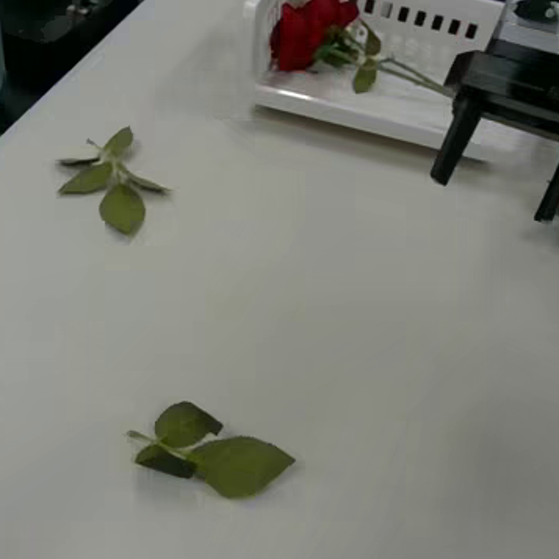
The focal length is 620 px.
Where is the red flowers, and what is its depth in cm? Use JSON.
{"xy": [309, 28], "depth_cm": 79.7}
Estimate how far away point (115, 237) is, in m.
0.57
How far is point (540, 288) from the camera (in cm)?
60.7
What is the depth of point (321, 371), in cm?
49.9
